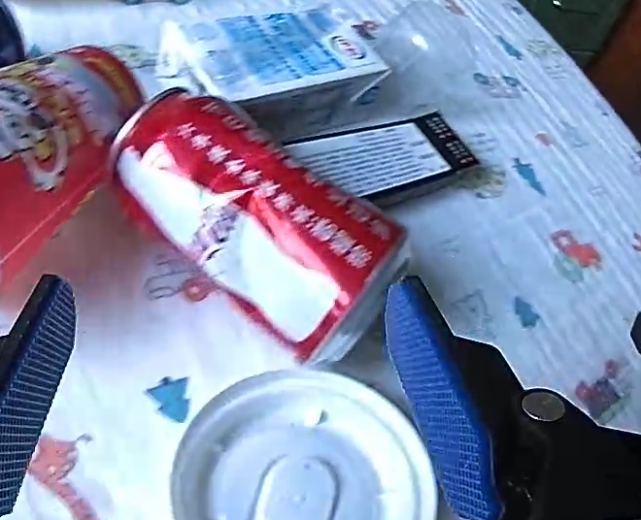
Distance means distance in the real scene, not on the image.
- Let me check the distance from the point at [230, 24] to the point at [110, 109]. Reply in plain English.
- Just about 10.2 cm.
- Let me check the distance from the point at [543, 412] to the point at [133, 98]. Reply in plain English.
- Just about 20.2 cm.
- Let me check the distance from the point at [90, 461] to the point at [27, 243]. Reply in plain English.
- Just about 8.0 cm.
- Which one is farther, camera-wise: the point at [90, 461] or the point at [230, 24]? Reply in plain English.
- The point at [230, 24] is farther.
- Please report the distance between the lens and the point at [512, 439]. Reply in plain English.
- That's 8.3 cm.
